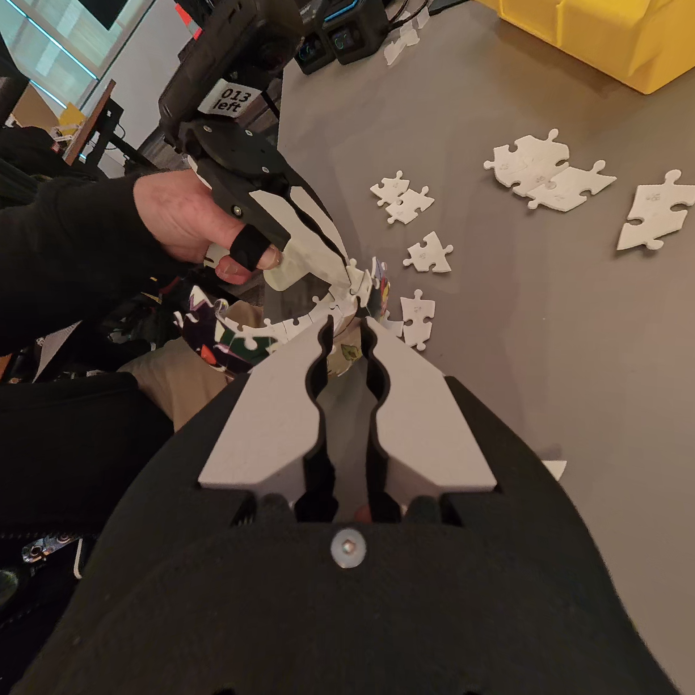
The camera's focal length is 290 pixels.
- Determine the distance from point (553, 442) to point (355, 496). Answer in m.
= 0.114
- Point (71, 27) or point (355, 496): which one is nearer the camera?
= point (355, 496)
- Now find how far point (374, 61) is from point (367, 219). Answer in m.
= 0.279
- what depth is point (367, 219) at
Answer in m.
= 0.268
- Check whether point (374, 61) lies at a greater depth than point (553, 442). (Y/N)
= Y.
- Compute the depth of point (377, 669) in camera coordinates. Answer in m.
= 0.038
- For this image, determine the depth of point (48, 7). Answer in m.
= 3.189
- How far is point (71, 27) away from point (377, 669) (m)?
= 5.852
